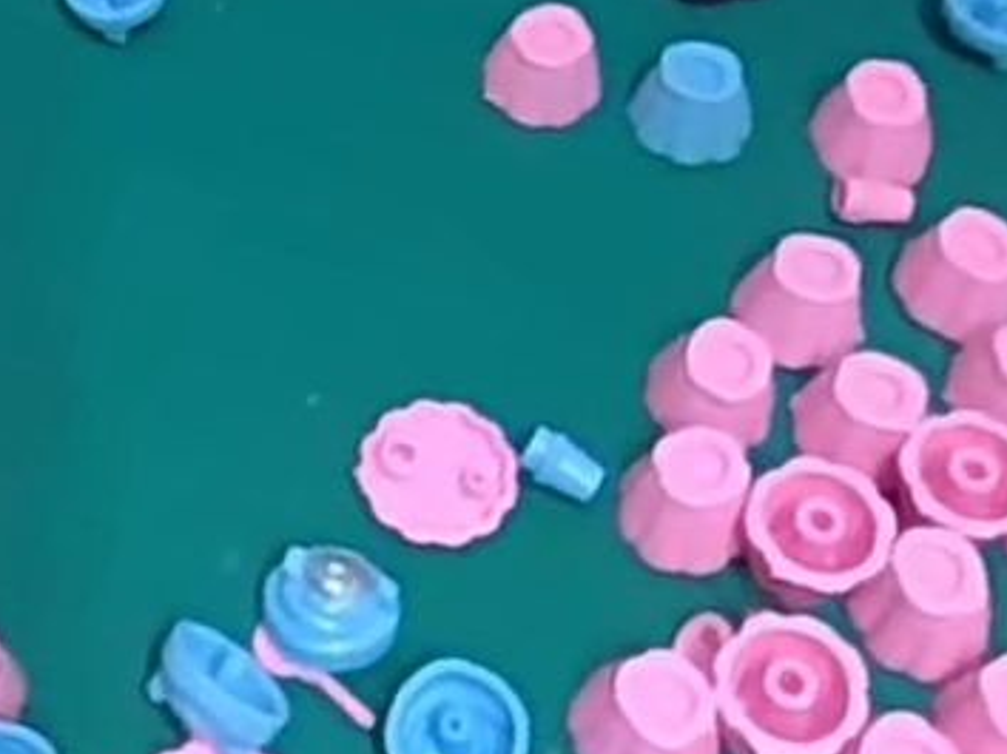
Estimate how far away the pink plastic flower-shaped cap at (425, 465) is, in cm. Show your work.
Opposite edges: (352, 474), (518, 474)
Actual size ≈ 2.5 cm
Size in the image = 518 - 352 = 166 px
Focal length ≈ 2030 px
Depth = focal length * actual size / size in the image = 2030 * 2.5 / 166 = 30.6 cm
